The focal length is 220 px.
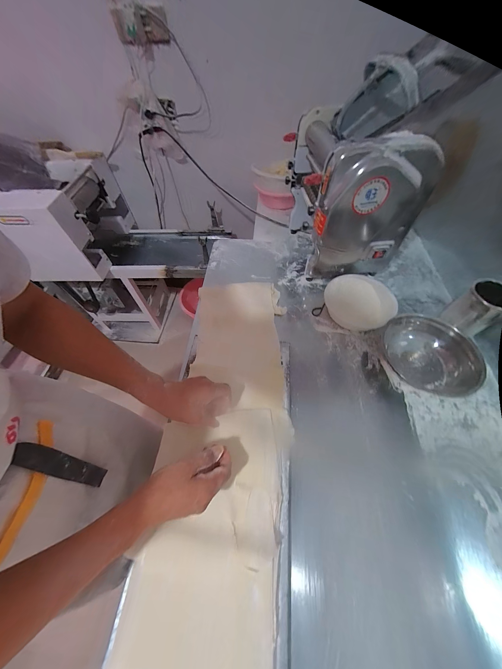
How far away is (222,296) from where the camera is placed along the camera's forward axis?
703 mm

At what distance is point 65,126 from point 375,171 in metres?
1.467

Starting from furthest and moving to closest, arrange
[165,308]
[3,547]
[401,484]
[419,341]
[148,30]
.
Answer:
1. [165,308]
2. [148,30]
3. [419,341]
4. [401,484]
5. [3,547]

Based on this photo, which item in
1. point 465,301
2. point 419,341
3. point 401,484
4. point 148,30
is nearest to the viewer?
point 401,484

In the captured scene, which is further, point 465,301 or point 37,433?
point 465,301

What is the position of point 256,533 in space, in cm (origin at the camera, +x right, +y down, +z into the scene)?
(0.8, 33.2, 37.2)

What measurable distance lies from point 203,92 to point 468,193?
1.105 m

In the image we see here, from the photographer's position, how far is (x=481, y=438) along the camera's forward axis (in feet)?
1.624

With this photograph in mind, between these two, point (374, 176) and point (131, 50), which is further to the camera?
point (131, 50)

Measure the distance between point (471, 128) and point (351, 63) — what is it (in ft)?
2.108

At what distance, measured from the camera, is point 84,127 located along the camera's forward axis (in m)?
1.053

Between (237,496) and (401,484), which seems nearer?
(237,496)

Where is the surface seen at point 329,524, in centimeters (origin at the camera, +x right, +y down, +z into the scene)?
(16.1, 39.2, 46.2)

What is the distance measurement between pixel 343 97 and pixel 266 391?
2.336ft

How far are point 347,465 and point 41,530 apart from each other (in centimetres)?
54.3

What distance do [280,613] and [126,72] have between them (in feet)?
4.957

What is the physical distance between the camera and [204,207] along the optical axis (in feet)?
3.999

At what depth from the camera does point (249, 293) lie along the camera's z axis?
0.699 meters

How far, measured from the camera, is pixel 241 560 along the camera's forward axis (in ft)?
1.170

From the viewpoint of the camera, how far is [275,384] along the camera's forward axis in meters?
0.532

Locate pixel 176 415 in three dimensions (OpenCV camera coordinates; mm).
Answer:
(-127, 138, 379)

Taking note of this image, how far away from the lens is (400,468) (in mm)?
457

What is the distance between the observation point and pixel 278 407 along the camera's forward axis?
50.3 cm
